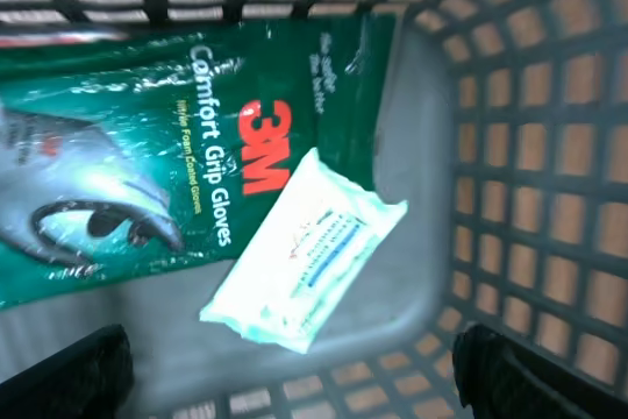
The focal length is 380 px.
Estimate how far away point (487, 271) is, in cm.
24.4
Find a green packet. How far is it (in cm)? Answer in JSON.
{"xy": [115, 149], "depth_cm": 18.2}
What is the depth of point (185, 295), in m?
0.24
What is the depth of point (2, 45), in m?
0.16
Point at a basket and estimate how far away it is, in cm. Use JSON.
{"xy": [523, 127], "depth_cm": 20.3}
